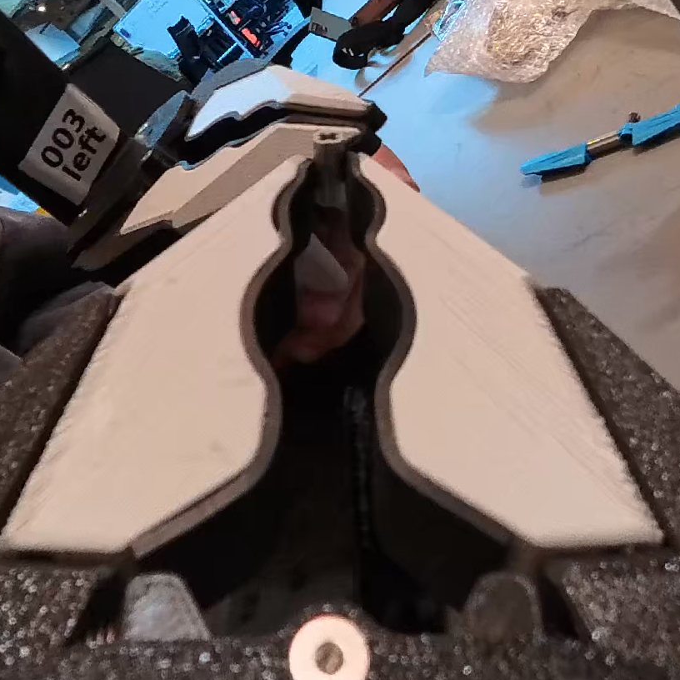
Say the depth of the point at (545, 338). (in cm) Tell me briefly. Around 8.8 cm.
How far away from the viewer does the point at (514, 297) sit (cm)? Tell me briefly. That's 9.4 cm.
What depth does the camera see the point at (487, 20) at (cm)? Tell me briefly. The point at (487, 20) sits about 44.1 cm away.
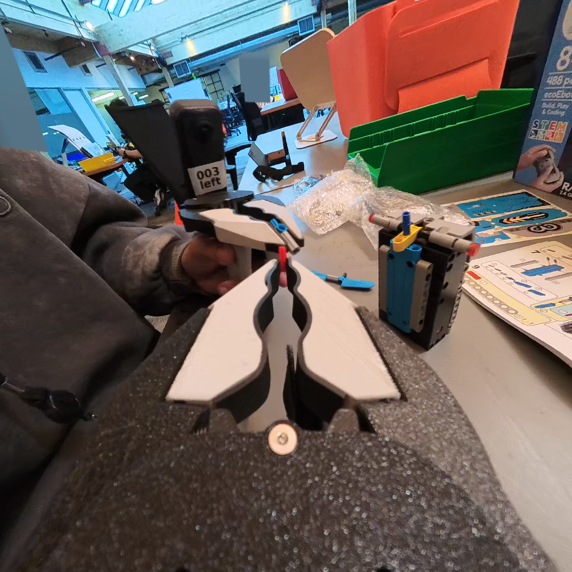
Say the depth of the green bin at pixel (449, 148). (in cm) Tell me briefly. Around 38.9 cm.
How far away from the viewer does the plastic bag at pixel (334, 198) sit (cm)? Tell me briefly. That's 43.3 cm.
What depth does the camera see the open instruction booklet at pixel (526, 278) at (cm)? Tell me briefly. The open instruction booklet at pixel (526, 278) sits about 24.3 cm away.
